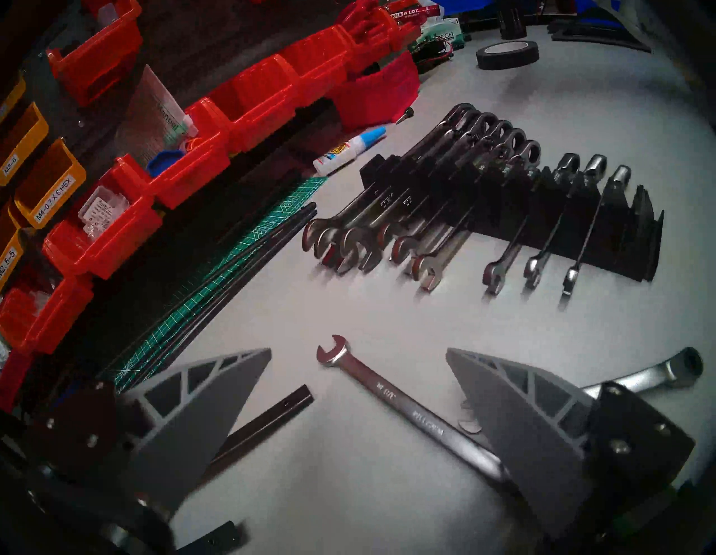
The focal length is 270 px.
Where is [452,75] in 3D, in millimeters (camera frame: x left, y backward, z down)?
(-175, -447, -370)

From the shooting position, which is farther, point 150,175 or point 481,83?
point 481,83

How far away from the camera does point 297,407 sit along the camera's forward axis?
158mm

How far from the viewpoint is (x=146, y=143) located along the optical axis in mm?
282

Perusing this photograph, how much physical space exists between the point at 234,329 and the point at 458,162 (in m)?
0.250

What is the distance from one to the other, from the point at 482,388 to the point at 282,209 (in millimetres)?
322

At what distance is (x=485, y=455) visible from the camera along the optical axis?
0.353ft

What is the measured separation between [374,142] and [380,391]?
1.127 ft

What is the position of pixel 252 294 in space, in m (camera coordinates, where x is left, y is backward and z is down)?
(0.101, -0.257, 0.016)

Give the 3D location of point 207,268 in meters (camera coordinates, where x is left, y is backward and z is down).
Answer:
(0.187, -0.328, -0.012)

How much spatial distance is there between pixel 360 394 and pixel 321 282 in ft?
0.338

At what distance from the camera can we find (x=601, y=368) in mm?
109

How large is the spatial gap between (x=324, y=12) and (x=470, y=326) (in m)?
0.684

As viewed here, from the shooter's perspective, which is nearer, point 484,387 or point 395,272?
point 484,387

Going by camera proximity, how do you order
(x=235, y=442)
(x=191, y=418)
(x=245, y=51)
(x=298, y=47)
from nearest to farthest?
(x=191, y=418) < (x=235, y=442) < (x=298, y=47) < (x=245, y=51)

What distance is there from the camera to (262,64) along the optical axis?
0.288m

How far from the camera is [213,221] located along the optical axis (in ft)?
1.405

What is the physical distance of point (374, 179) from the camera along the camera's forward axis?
238 mm

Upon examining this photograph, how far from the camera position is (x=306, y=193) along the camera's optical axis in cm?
34.8

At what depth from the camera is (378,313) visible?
0.603 feet

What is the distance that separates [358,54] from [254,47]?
0.241 metres

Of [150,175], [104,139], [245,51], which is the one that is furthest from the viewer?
[245,51]

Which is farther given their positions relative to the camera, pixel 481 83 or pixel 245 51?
pixel 245 51
